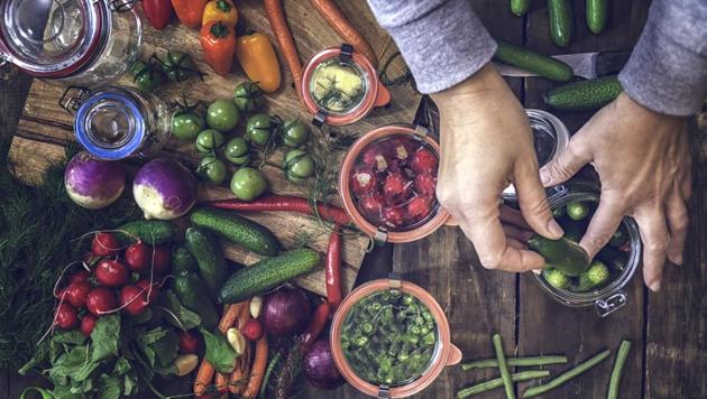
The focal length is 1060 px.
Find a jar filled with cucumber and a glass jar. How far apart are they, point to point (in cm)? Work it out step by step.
Jar filled with cucumber: at (576, 261), depth ≈ 88.8 cm
Glass jar: at (621, 280), depth ≈ 94.9 cm
Offset in the image plane ≈ 5.7 cm
Depth offset = 94.9 − 88.8 = 6.1 cm
Distance = √(offset in the image plane² + depth offset²) = √(5.7² + 6.1²) = 8.3 cm
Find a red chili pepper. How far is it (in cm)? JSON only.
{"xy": [284, 206], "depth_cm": 97.8}
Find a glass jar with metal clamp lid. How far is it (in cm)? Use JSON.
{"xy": [118, 121], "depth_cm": 95.7}
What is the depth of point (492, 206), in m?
0.79
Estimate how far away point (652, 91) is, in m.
0.77
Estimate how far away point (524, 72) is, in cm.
96.2
